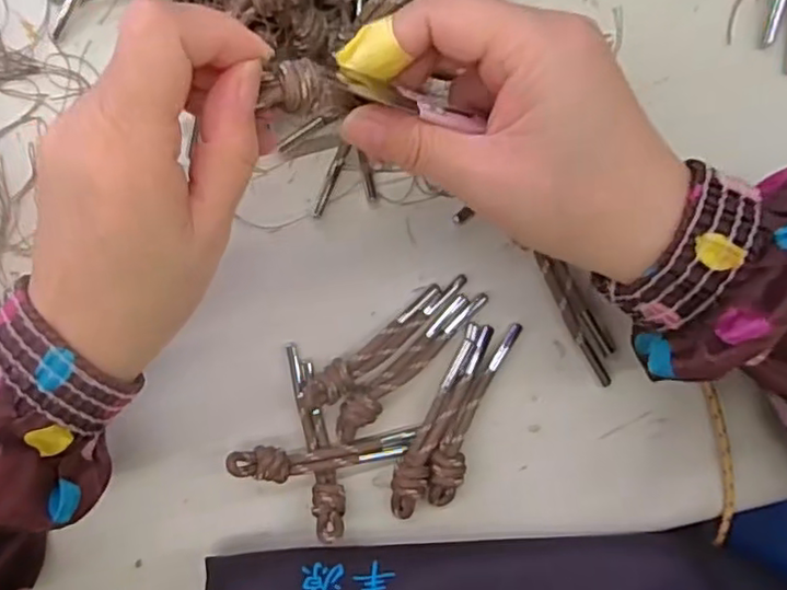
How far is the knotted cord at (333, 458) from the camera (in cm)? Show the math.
Opposite edges: (226, 469), (410, 447)
Physical size ≈ 8.3 cm
Apparent size = √((410 − 226)² + (469 − 447)²) = 185 px
Focal length ≈ 680 px
Depth = focal length × physical size ÷ apparent size = 680 × 8.3 ÷ 185 = 30.5 cm
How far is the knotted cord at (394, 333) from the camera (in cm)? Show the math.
Opposite edges: (306, 404), (467, 279)
Physical size ≈ 9.0 cm
Apparent size = √((467 − 306)² + (404 − 279)²) = 204 px
Depth = focal length × physical size ÷ apparent size = 680 × 9.0 ÷ 204 = 30.0 cm
